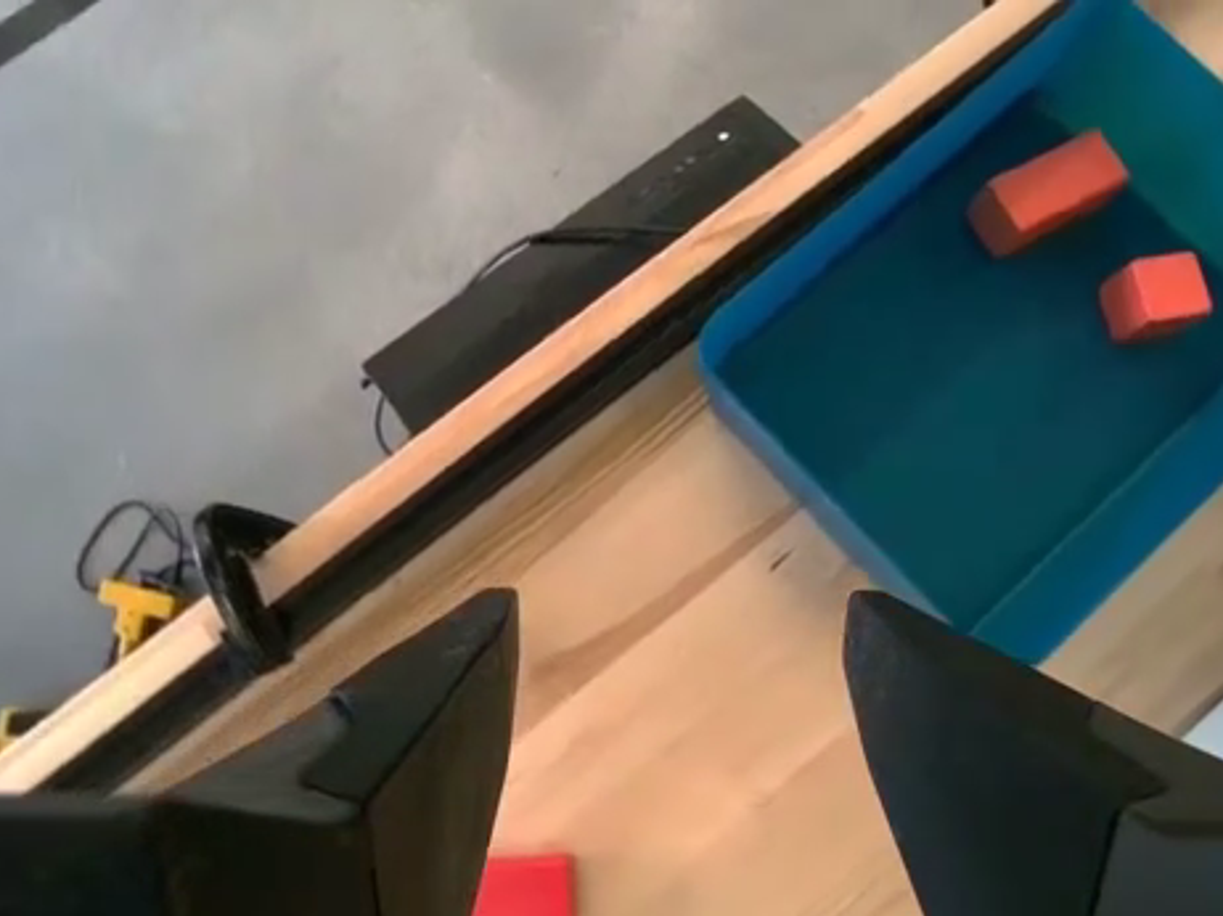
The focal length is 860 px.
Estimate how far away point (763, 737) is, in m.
0.382
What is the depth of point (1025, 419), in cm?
40.4
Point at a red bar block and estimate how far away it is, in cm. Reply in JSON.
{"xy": [1158, 303], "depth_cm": 38.3}
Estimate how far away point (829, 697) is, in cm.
38.5
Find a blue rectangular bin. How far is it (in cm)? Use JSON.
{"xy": [999, 448], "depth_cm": 40.2}
